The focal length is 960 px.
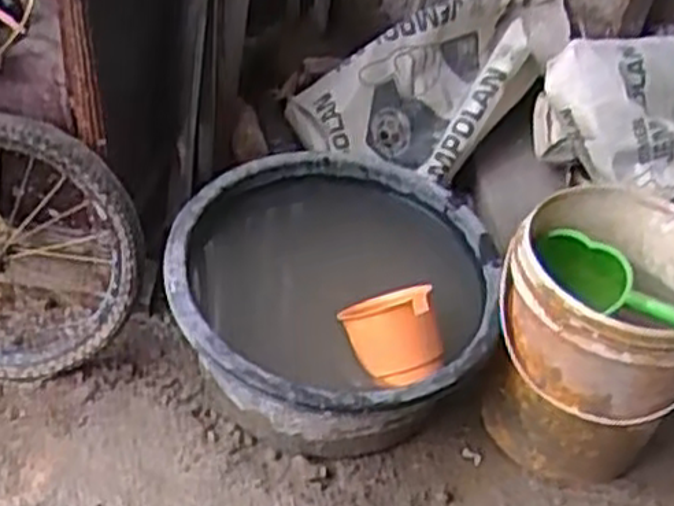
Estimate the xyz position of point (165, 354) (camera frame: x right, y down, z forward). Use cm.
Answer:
(-28.8, 17.0, 160.2)

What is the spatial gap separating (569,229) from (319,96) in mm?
646

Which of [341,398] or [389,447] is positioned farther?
[389,447]

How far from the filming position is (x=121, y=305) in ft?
4.80

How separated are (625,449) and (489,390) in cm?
22.1

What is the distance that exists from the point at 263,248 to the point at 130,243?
247mm

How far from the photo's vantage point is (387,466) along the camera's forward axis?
1.52m

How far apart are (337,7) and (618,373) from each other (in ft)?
3.61

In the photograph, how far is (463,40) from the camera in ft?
6.51

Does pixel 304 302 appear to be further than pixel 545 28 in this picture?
No

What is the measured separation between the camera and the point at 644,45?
172.6 cm

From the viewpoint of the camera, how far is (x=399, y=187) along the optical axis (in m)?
1.63

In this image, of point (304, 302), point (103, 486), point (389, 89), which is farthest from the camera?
point (389, 89)

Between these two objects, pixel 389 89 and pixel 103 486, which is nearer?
pixel 103 486

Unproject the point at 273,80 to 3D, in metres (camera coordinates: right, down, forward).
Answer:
(-0.144, -0.389, 2.163)

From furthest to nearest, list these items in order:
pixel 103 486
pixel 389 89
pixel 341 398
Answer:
pixel 389 89 > pixel 103 486 > pixel 341 398

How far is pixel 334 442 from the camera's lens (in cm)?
146.0

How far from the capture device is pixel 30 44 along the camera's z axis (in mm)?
1448

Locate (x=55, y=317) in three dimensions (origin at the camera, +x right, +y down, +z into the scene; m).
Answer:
(-0.475, 0.109, 1.610)

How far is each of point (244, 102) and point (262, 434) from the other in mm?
810

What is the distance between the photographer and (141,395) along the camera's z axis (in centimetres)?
153.5

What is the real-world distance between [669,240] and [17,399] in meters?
1.04

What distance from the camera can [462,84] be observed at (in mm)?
2067
